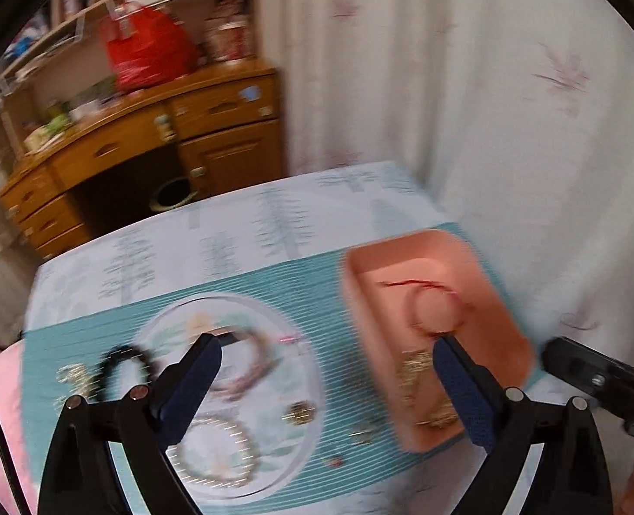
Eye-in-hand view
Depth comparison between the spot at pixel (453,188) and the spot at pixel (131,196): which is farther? The spot at pixel (131,196)
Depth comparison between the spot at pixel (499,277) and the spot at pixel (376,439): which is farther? The spot at pixel (499,277)
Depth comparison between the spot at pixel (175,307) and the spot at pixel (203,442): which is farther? The spot at pixel (175,307)
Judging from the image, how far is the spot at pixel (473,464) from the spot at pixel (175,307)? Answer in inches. 13.0 inches
